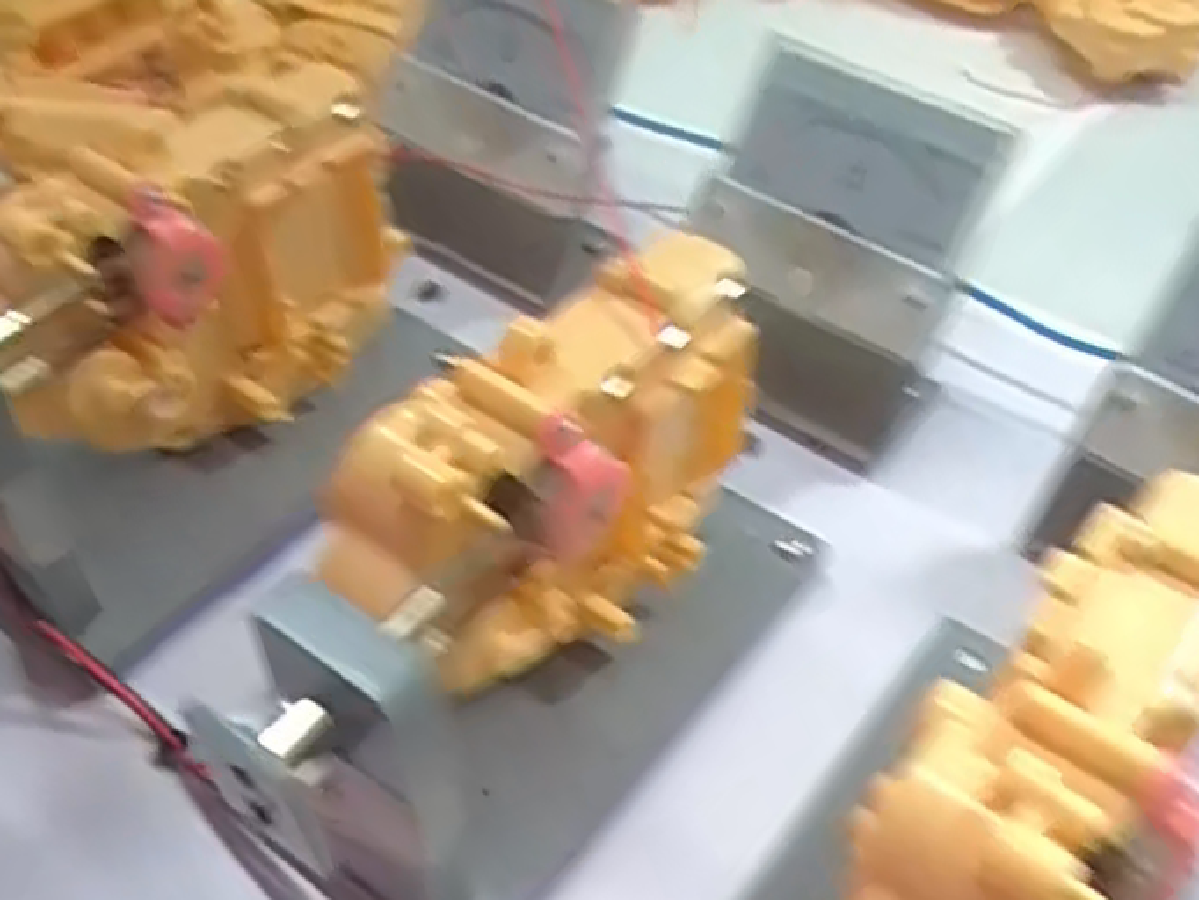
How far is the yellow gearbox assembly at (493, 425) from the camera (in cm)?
23.1
